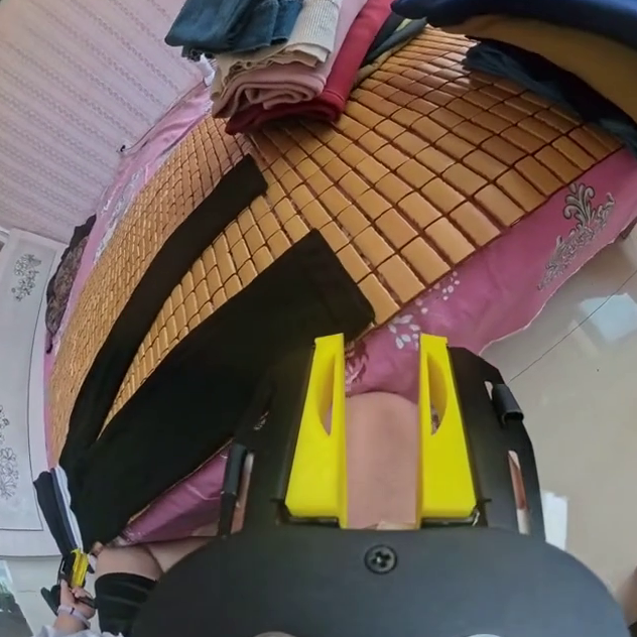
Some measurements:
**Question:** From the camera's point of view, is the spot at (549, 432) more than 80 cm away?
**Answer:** no

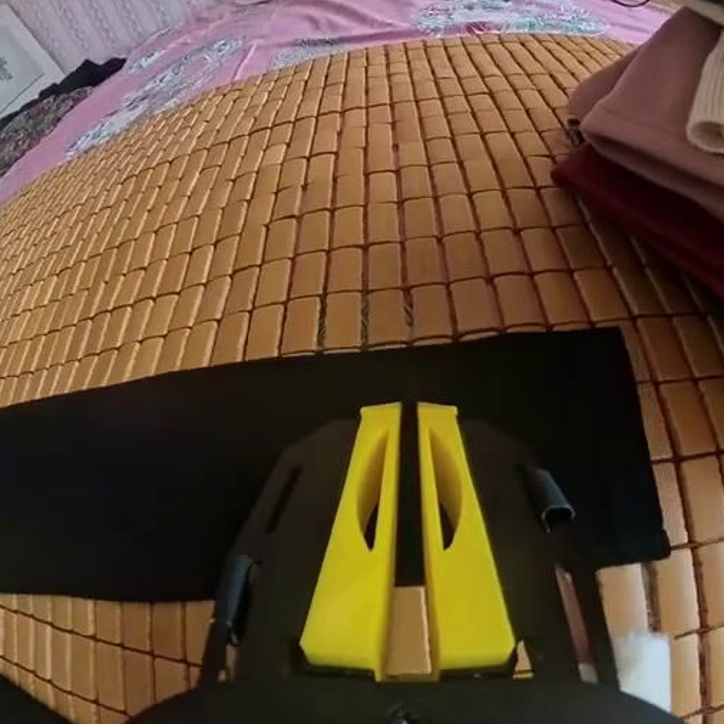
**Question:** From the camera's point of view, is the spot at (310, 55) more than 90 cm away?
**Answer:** no

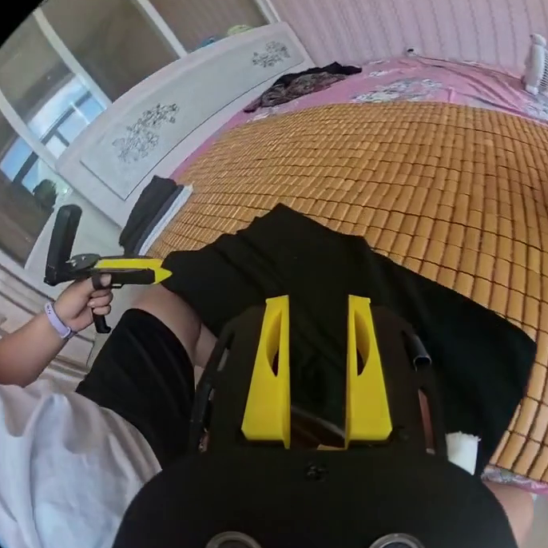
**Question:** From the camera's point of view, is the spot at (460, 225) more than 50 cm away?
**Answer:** no

